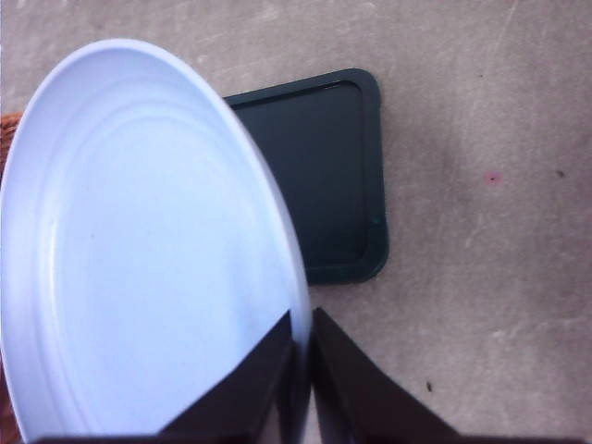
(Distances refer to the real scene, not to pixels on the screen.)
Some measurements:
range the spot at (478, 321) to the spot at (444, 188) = 86 millimeters
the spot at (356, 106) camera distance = 311 millimeters
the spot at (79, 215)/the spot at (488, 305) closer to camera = the spot at (79, 215)
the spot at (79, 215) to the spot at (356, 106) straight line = 200 millimeters
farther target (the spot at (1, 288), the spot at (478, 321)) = the spot at (478, 321)
